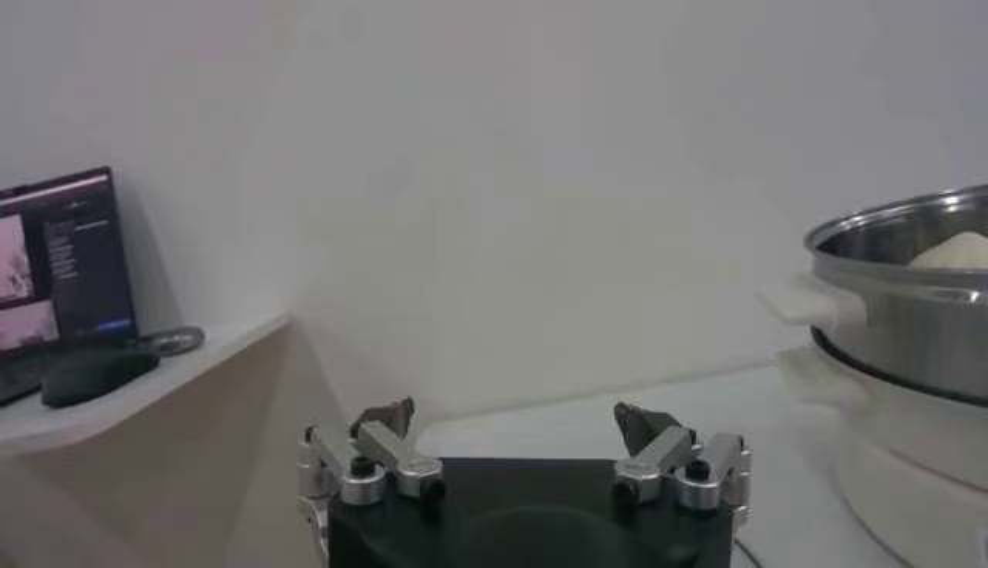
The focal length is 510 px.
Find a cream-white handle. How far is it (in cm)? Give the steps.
Position in the image: (805, 300)
Opposite edges: (760, 294), (864, 307)
Span in the image = √((864 − 760)² + (307 − 294)²) = 105 px
Physical span ≈ 6.6 cm
Depth = focal length × physical span ÷ span in the image = 510 × 6.6 ÷ 105 = 32.1 cm
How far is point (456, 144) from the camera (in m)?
0.67
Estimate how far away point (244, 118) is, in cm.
70.2
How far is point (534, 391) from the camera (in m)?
0.73
